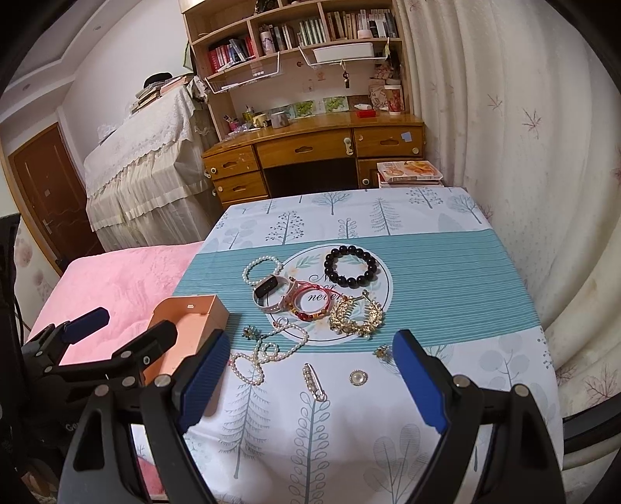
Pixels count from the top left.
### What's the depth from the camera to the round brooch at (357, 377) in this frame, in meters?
Close to 0.260 m.

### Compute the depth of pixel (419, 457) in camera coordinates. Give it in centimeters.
17.1 cm or so.

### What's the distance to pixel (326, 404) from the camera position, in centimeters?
It's roughly 24.4 cm from the lens.

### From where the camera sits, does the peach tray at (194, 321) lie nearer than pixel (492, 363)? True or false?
False

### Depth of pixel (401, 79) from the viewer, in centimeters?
Looks like 99.7 cm.

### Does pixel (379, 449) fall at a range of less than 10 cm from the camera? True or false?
False

